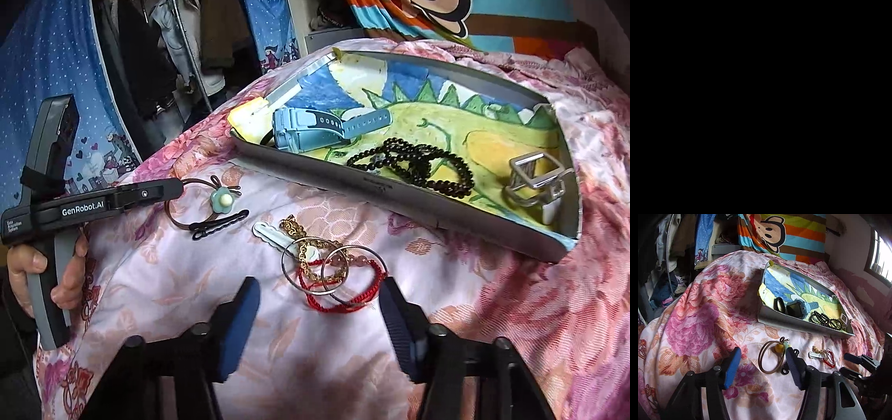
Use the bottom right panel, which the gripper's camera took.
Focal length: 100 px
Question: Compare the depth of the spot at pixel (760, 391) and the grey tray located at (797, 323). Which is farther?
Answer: the grey tray located at (797, 323)

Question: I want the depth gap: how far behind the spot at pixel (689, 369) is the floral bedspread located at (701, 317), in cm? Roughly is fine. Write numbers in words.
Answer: seven centimetres

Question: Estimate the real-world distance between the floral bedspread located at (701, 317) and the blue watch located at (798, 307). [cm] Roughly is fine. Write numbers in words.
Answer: nineteen centimetres

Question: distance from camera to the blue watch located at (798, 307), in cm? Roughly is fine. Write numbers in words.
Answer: nineteen centimetres

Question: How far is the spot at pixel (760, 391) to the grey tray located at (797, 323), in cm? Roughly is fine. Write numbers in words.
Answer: fifteen centimetres

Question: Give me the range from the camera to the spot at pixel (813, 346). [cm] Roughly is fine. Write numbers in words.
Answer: nineteen centimetres

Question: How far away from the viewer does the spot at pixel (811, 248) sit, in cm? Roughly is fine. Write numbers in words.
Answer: one hundred eight centimetres

